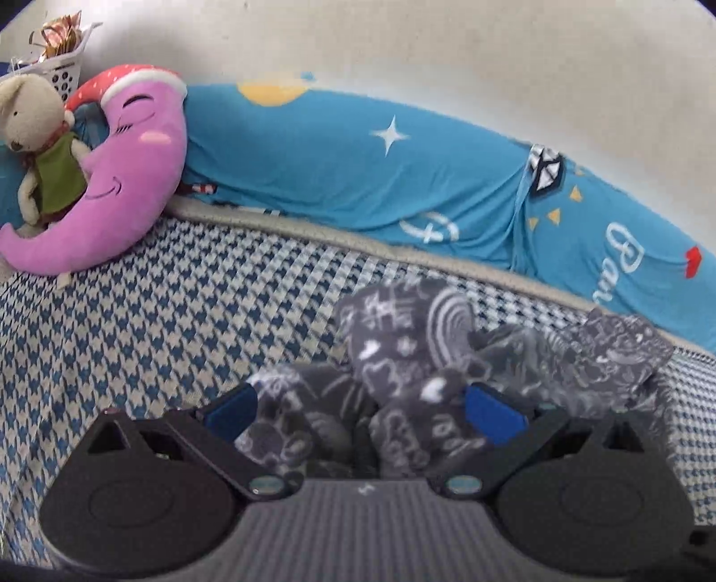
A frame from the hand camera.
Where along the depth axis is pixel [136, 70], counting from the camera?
29.2 cm
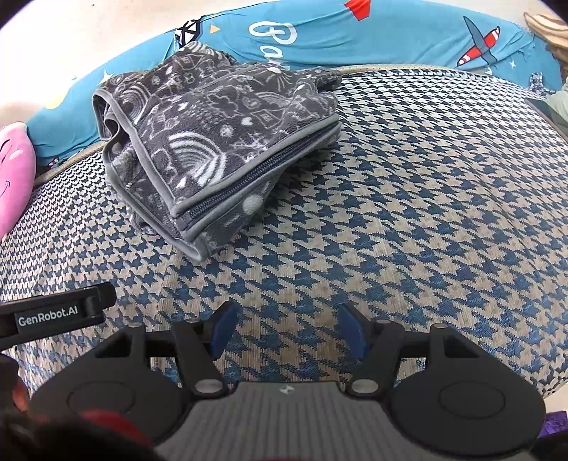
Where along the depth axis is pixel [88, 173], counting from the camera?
38.2 cm
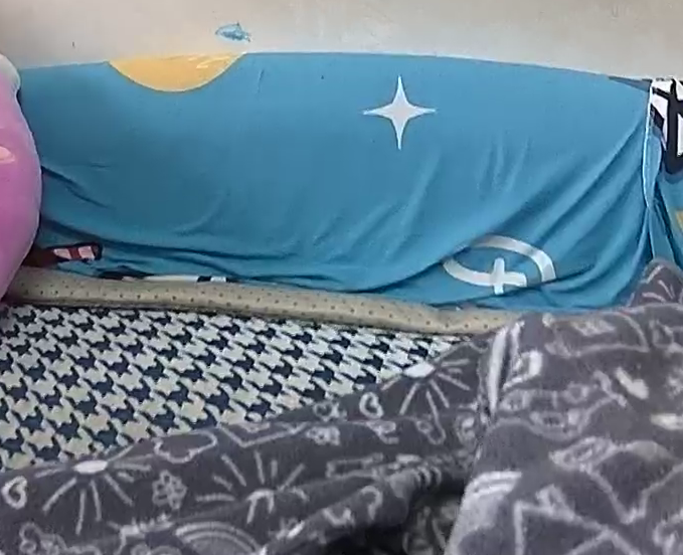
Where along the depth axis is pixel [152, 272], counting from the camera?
55.2 cm
